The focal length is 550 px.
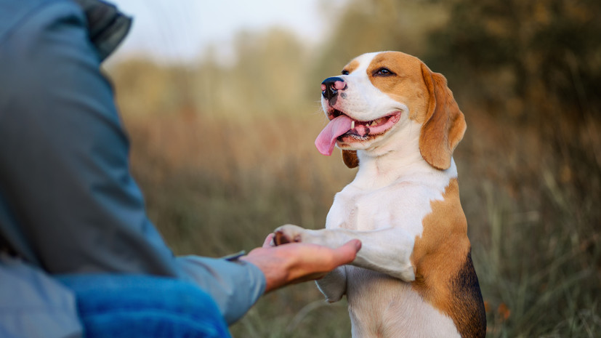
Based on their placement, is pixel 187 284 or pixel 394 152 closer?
pixel 187 284

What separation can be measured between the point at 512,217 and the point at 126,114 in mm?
6771

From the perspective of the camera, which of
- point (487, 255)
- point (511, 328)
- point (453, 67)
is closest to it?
point (511, 328)

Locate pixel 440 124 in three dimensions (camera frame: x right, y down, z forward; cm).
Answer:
(67, -21, 265)

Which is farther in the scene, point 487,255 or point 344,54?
point 344,54

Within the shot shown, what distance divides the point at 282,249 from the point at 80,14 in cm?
92

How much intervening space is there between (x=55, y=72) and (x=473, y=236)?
413 cm

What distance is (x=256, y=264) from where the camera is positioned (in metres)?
1.72

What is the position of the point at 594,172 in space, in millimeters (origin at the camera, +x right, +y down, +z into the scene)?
(2413, 30, 4523)

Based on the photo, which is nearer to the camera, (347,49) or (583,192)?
(583,192)

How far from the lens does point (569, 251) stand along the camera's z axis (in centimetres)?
412

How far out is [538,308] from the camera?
3760 mm

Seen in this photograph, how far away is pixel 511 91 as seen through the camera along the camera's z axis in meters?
8.92

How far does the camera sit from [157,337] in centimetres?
138

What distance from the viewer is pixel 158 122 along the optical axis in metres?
8.38

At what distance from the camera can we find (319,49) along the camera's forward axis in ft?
58.0

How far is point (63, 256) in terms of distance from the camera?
4.36 ft

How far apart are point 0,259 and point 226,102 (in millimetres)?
7852

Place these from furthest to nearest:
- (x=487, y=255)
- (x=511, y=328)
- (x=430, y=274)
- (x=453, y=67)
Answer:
(x=453, y=67) > (x=487, y=255) > (x=511, y=328) > (x=430, y=274)

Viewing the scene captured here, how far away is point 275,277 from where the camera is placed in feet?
5.66

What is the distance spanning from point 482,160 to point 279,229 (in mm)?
4497

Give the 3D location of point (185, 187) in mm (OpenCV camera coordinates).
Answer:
(-1477, 243, 7078)

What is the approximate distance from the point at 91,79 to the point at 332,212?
143 centimetres
